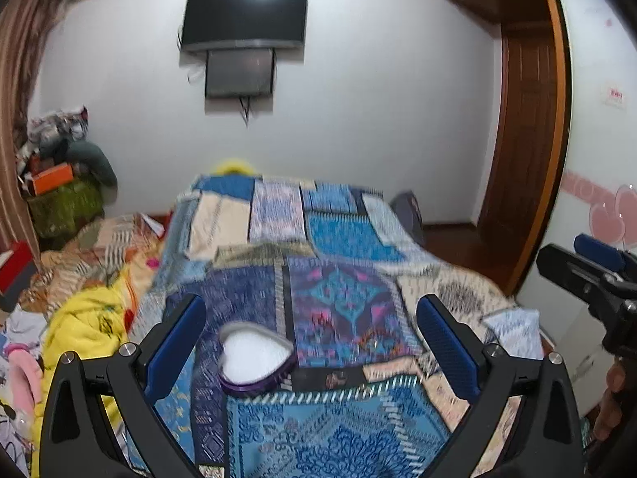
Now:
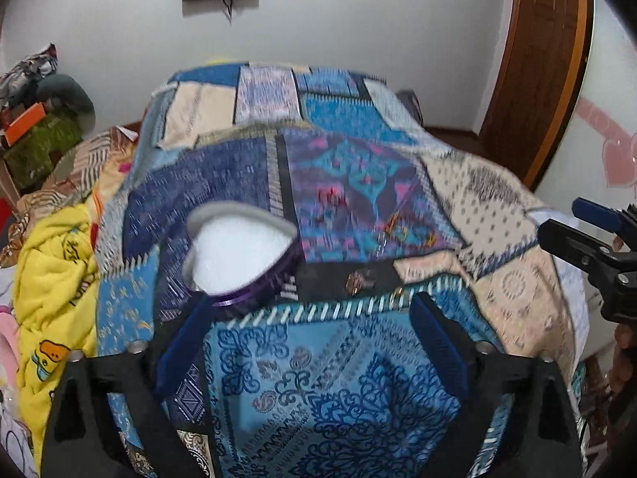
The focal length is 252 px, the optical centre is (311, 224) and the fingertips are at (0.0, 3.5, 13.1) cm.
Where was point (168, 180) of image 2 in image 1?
[199, 294]
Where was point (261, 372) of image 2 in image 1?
[265, 430]
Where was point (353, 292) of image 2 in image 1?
[330, 387]
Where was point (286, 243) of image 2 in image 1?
[286, 354]
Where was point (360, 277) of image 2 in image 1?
[335, 377]
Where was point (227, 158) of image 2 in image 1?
[245, 283]
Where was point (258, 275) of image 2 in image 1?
[267, 374]
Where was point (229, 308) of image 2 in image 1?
[246, 392]
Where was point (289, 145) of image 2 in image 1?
[292, 275]
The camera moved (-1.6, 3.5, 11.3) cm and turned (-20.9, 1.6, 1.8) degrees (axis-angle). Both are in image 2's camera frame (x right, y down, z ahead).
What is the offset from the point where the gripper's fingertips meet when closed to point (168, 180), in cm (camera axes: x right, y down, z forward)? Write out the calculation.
Match in image 1: (199, 294)
Lens distortion: too large to triangulate
Depth by eye ≈ 27.1 cm
Right of the camera ≈ -17.6 cm
Down from the camera ≈ -5.4 cm
From the fingertips = (right, down, depth) - fingertips = (-17.6, -5.4, 27.1) - (0.0, 3.5, 13.1) = (-17.6, -8.9, 14.0) cm
Between the fingers? no
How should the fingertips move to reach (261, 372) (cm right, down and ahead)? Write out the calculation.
Match in image 1: (265, 430)
Lens distortion: too large to triangulate
Depth by eye ≈ 14.7 cm
Right of the camera ≈ -3.4 cm
Down from the camera ≈ 9.9 cm
From the fingertips = (right, down, depth) - fingertips = (-3.4, 9.9, 14.7) - (0.0, 3.5, 13.1) = (-3.4, 6.4, 1.6) cm
Between the fingers? no
